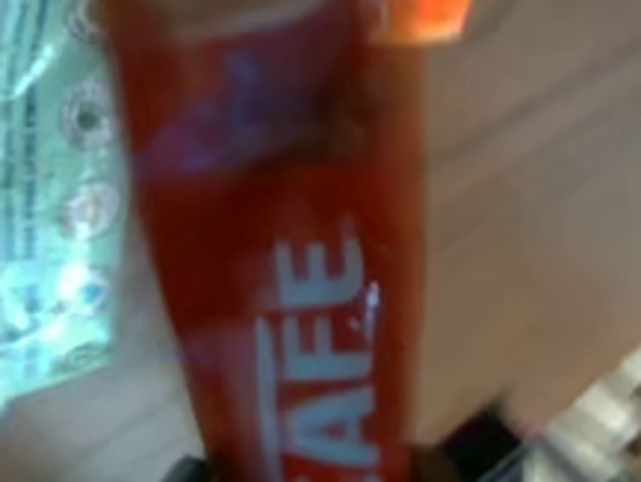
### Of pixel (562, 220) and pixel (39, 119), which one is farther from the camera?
pixel (562, 220)

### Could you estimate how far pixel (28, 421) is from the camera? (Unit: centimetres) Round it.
about 23 cm

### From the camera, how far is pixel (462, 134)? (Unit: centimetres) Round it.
about 28 cm

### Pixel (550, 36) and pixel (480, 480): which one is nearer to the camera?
pixel (550, 36)

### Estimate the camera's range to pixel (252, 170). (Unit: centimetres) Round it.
about 8 cm

